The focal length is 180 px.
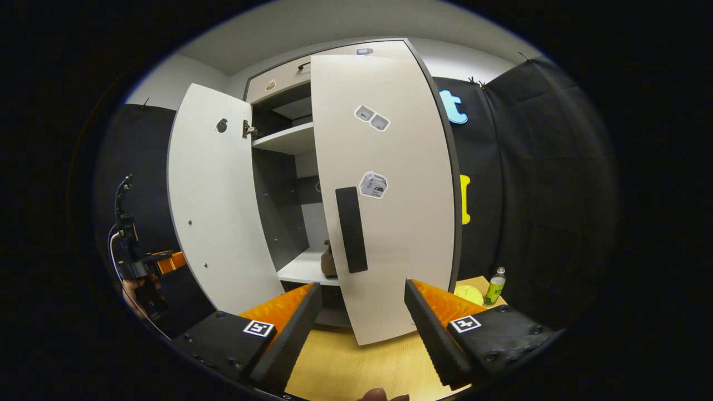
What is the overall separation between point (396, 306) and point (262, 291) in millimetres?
350

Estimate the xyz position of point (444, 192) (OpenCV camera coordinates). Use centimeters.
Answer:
(17.4, -2.8, 32.6)

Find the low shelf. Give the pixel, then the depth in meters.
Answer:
(303, 269), 0.519 meters

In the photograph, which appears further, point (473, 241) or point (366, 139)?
point (473, 241)

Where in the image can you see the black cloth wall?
(535, 179)

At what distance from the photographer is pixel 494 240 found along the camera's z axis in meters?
0.916

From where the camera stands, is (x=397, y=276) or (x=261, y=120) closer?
(x=397, y=276)

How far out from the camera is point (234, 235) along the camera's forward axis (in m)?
0.334

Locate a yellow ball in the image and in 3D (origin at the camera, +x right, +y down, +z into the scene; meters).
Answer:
(467,293), at (0.444, 0.410, 0.541)

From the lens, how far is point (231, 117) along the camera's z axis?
31.5 centimetres

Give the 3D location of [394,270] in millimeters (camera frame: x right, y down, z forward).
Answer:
(74, 152, 336)

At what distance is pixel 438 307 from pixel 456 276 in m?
0.349

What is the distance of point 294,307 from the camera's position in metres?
0.096

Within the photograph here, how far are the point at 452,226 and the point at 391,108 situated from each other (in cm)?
29.7

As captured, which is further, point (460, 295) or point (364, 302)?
point (460, 295)

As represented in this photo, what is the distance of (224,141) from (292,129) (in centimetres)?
17.9

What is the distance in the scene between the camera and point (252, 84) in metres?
0.360

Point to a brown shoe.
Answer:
(328, 260)

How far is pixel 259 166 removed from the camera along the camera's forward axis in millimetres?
461

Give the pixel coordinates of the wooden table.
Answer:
[346, 373]

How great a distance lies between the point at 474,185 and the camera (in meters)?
0.897

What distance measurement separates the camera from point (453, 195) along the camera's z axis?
1.082ft

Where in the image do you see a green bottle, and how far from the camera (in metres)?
(494, 287), 0.459 metres
